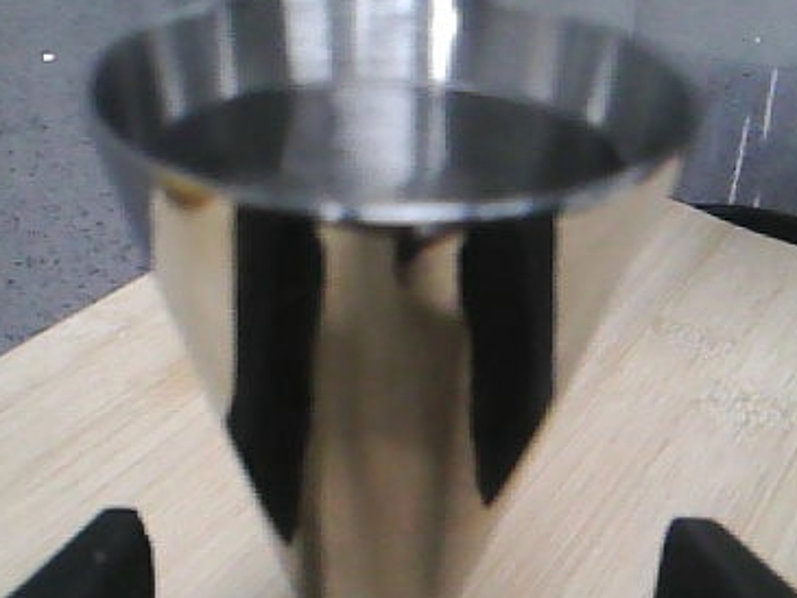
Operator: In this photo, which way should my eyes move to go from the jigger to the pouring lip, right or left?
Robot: Right
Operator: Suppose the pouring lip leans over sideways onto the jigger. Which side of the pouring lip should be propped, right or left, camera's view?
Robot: Left
